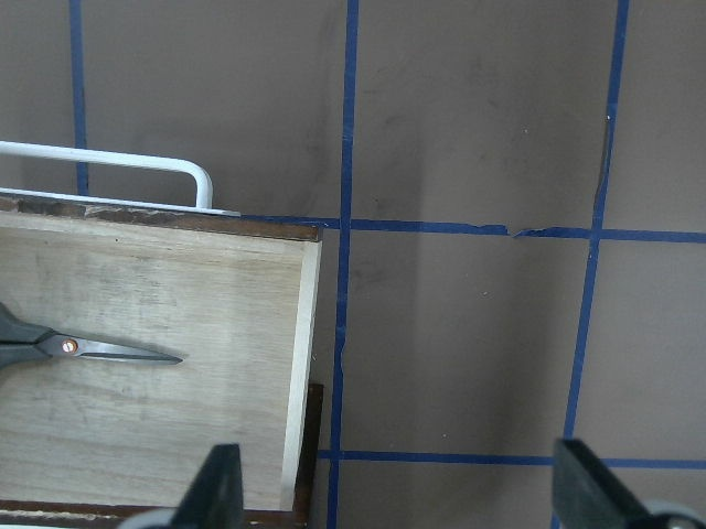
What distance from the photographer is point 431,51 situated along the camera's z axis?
45.3cm

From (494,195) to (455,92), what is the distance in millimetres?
101

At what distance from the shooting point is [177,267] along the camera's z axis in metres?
0.37

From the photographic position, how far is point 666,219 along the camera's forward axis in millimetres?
482

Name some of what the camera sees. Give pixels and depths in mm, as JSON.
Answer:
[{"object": "blades", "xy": [110, 351], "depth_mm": 369}]

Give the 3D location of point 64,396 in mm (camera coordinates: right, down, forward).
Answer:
(-217, 99, 374)

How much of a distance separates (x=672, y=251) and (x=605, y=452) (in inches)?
8.48

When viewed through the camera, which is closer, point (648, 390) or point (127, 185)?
point (127, 185)

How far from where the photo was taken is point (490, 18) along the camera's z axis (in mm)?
448

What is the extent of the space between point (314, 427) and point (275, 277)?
141 millimetres

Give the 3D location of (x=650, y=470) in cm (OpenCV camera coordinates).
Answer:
(30.4, 21.8, 53.0)

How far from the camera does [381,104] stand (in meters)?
0.46

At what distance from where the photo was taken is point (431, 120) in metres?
0.46

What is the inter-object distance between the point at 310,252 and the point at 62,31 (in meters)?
0.33

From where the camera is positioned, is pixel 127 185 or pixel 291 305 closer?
pixel 291 305

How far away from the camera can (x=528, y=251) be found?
48.7 centimetres

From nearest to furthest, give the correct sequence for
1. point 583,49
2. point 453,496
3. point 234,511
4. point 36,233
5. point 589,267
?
point 234,511, point 36,233, point 583,49, point 589,267, point 453,496

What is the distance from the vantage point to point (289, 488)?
0.34 m
